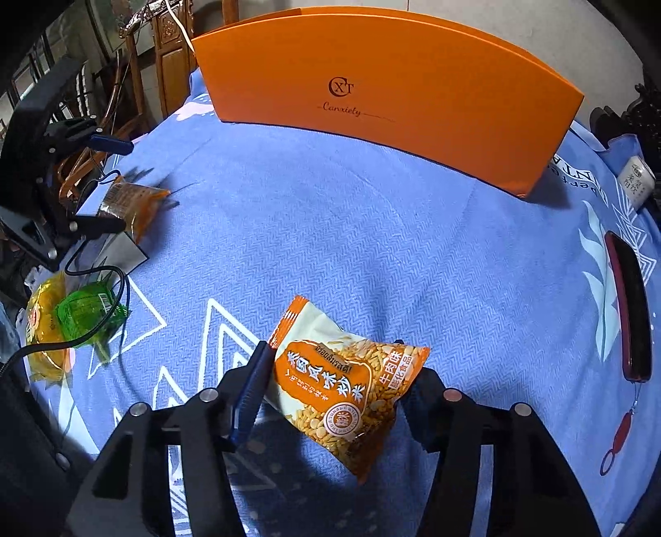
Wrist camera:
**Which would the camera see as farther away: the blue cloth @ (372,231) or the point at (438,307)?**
blue cloth @ (372,231)

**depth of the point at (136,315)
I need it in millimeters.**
139

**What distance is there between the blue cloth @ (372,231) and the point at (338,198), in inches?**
1.4

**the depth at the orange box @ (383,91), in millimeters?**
146

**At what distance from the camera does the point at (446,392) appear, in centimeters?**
7.6

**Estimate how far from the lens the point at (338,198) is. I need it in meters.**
0.170

